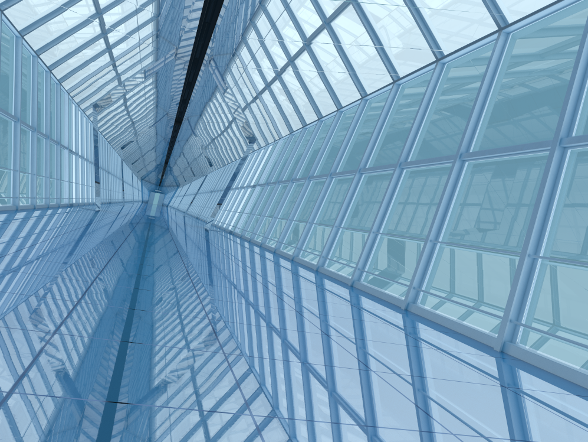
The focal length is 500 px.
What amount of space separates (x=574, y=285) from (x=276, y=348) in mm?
47451

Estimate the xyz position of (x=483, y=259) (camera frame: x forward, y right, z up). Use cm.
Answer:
(4032, 1434, -267)

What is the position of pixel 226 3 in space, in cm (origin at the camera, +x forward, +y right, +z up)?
(642, -94, 291)

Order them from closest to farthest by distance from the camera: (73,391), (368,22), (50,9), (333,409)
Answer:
(73,391)
(333,409)
(368,22)
(50,9)

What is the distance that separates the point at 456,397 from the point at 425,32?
6.08 m

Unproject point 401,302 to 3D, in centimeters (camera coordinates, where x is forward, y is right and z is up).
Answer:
(763, 150, -107)

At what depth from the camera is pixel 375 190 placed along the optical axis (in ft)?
106

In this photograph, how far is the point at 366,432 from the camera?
265 cm

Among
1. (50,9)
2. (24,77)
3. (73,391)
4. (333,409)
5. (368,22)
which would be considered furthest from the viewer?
(24,77)

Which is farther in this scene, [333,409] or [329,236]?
[329,236]

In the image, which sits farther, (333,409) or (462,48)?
(462,48)

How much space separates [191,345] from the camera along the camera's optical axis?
355cm

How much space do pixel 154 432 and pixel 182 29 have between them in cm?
702

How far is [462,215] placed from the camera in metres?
38.9

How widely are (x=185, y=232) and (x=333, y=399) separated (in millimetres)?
14564

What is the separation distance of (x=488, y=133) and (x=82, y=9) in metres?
38.7

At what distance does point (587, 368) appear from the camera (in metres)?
45.5

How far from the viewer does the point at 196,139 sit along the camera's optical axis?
75.3ft

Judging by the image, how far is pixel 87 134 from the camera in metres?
21.5

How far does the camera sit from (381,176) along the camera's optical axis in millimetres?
33143

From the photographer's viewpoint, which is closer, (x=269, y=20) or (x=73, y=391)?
(x=73, y=391)

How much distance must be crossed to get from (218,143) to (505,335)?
20.6 metres

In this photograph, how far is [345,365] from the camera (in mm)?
3790
